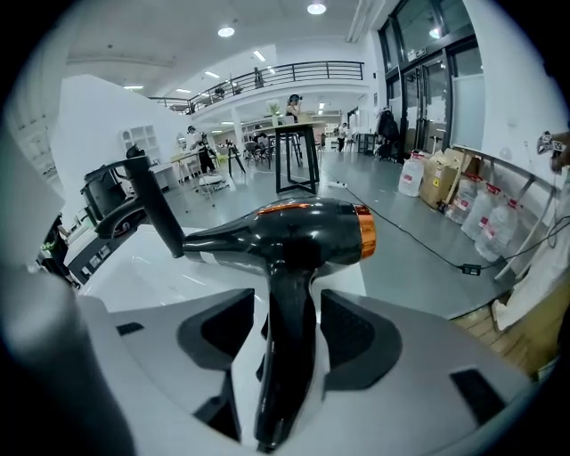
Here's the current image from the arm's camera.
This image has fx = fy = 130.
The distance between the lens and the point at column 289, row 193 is 1.61m.
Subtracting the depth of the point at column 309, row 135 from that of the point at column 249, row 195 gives 0.46m.
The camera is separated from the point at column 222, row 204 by 1.58m.
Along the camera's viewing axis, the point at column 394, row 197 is 1.34m out.
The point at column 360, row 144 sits 4.22m from the camera.
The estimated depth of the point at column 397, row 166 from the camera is 2.64m.
